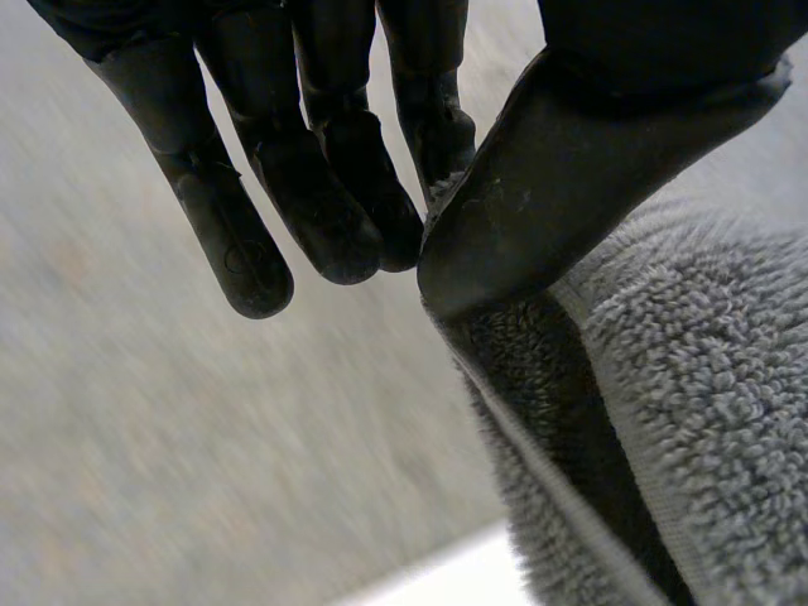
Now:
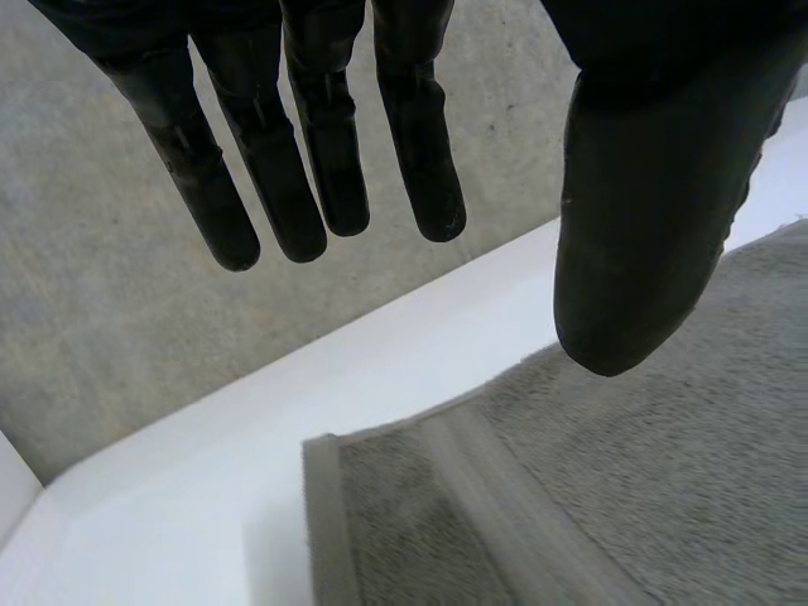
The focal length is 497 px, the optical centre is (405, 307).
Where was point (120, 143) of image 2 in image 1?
[10, 417]
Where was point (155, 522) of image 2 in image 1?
out of view
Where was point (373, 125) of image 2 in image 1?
[324, 410]
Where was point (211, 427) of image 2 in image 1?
out of view
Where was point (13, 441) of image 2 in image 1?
out of view
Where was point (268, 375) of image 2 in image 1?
out of view
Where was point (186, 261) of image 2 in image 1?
[48, 573]
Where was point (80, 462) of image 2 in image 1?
out of view
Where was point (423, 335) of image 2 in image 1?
out of view
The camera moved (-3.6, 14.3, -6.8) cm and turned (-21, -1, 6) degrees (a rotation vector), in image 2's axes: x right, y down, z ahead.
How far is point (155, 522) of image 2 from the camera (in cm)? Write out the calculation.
In image 1: out of view, so can't triangulate
Depth ≈ 38.3 cm
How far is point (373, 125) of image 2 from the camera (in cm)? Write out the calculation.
In image 1: (324, 410)
Lens distortion: small
Without the rotation = (324, 410) rotated by (21, 1, -6) degrees = (335, 233)
Disparity in y = 233 - 125 = 108 px
Pixels from centre = 233 - 307 = -74 px
Depth = (focal length × move down - pixels from centre × move ahead) / disparity = (497 × 14.3 - (-74) × (-6.8)) / 108 = (7107.1 - 503.2) / 108 = 6603.9 / 108 = 61.1 cm
